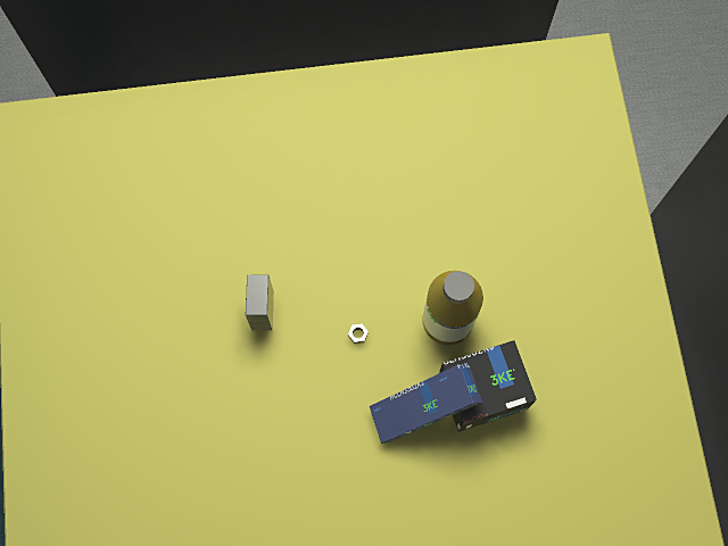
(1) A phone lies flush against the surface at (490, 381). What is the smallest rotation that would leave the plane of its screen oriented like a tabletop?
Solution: 0 degrees
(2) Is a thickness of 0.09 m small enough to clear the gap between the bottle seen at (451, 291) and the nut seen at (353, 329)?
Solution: no
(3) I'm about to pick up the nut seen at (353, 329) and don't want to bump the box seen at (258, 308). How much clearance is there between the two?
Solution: 0.08 m
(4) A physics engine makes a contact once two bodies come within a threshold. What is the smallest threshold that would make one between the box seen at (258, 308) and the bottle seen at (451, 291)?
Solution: 0.17 m
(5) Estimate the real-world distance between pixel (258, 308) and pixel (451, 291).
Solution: 0.21 m
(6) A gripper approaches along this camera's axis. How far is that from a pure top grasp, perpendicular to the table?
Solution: 17 degrees
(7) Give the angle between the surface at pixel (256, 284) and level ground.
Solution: 0 degrees
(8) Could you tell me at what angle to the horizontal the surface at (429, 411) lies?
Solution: 40 degrees
